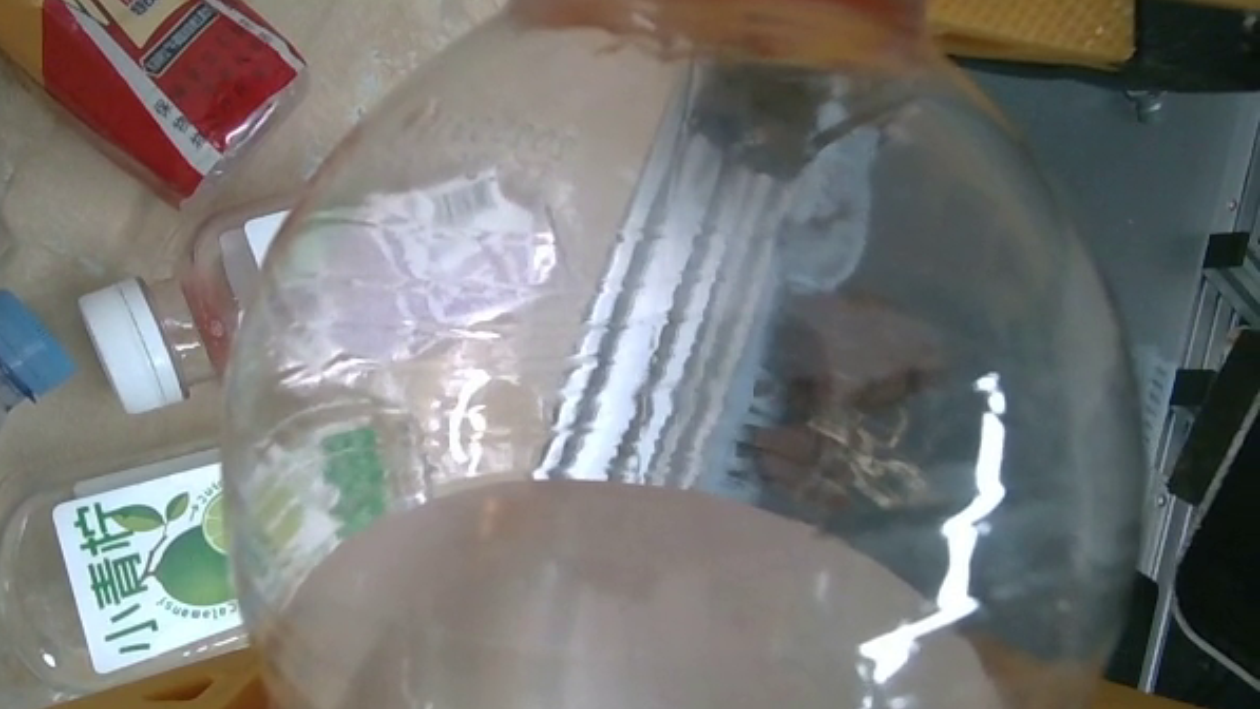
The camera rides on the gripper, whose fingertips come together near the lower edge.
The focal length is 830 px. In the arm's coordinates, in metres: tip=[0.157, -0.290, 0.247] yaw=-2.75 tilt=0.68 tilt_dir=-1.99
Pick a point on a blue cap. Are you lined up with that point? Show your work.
Blue cap: at (1, 326)
Spot straight below the gripper: (583, 674)
Gap right in the image: about -0.072 m
Gap up in the image: about 0.047 m
Image right, in the arm's axes = (cos(yaw), sin(yaw)) = (cos(-2.75), sin(-2.75)) = (-0.924, -0.382)
Image up, in the arm's axes = (-sin(yaw), cos(yaw)) = (0.382, -0.924)
Move = gap right * image right + gap up * image up = -0.072 * (-0.924, -0.382) + 0.047 * (0.382, -0.924) = (0.084, -0.016) m
New position = tip + move = (0.157, -0.290) + (0.084, -0.016) = (0.241, -0.306) m
Distance to move = sqrt(0.084^2 + (-0.016)^2) = 0.086 m
Lined up (within 0.02 m)? 0.086 >= 0.02, so no
